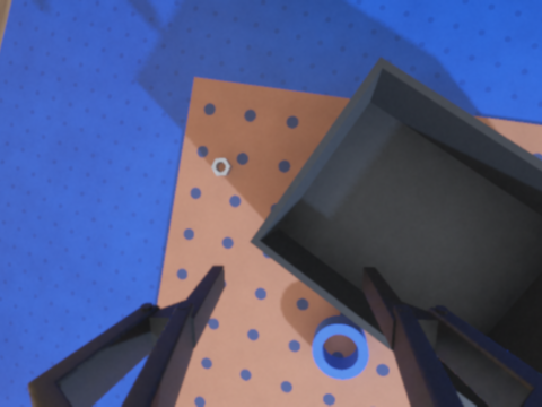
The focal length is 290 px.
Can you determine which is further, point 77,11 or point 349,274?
point 77,11

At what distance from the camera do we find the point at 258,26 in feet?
0.91

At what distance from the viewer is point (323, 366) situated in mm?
252

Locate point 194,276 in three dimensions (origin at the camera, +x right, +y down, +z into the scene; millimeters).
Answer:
(-76, 74, 298)

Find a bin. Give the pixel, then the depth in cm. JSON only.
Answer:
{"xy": [457, 230], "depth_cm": 23.8}

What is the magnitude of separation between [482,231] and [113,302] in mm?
370

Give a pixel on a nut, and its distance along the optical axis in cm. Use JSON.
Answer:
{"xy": [217, 166], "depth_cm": 28.4}

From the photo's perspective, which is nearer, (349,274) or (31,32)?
(349,274)

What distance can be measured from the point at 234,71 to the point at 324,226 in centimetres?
17.3

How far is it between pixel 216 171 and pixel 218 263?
92 millimetres

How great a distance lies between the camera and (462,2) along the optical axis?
0.24m

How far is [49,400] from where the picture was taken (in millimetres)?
79

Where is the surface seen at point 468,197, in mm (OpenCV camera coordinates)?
(169, -5, 235)

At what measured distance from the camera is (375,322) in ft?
0.66

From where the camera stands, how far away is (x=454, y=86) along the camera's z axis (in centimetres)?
24.0

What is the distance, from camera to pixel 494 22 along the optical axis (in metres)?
0.23

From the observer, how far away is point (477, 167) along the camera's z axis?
223 millimetres

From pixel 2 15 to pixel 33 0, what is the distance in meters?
0.09
